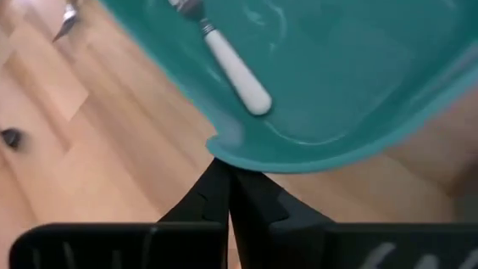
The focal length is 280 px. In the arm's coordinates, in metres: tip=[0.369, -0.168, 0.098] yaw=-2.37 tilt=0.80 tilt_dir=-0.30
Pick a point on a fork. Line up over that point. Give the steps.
Fork: at (262, 100)
Going straight down, the gripper lands at: (281, 184)
Error right in the picture: about -0.004 m
Error up in the picture: about 0.054 m
Picture right, in the arm's axes = (cos(yaw), sin(yaw)) = (cos(-2.37), sin(-2.37)) = (-0.717, -0.697)
Picture up, in the arm's axes = (-sin(yaw), cos(yaw)) = (0.697, -0.717)
Move = error right * picture right + error up * picture up = -0.004 * (-0.717, -0.697) + 0.054 * (0.697, -0.717) = (0.041, -0.036) m
New position = tip + move = (0.369, -0.168) + (0.041, -0.036) = (0.410, -0.204) m
Distance to move = sqrt(0.041^2 + (-0.036)^2) = 0.055 m
Already lined up (within 0.02 m)? 0.055 >= 0.02, so no
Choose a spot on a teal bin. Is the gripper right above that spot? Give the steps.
Teal bin: at (351, 35)
Going straight down, the gripper lands at: (281, 184)
Error right in the picture: about 0.058 m
Error up in the picture: about 0.094 m
Picture right, in the arm's axes = (cos(yaw), sin(yaw)) = (cos(-2.37), sin(-2.37)) = (-0.717, -0.697)
Picture up, in the arm's axes = (-sin(yaw), cos(yaw)) = (0.697, -0.717)
Move = error right * picture right + error up * picture up = 0.058 * (-0.717, -0.697) + 0.094 * (0.697, -0.717) = (0.024, -0.108) m
New position = tip + move = (0.369, -0.168) + (0.024, -0.108) = (0.393, -0.276) m
Distance to move = sqrt(0.024^2 + (-0.108)^2) = 0.111 m
Lined up (within 0.02 m)? 0.111 >= 0.02, so no
